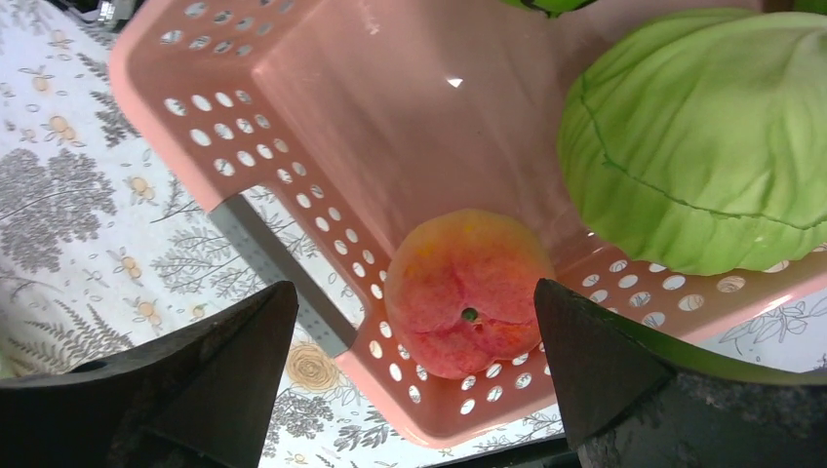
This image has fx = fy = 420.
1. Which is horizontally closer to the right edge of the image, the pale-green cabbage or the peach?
the pale-green cabbage
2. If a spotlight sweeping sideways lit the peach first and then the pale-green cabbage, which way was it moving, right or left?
right
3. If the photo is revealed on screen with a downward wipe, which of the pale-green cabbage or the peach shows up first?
the pale-green cabbage
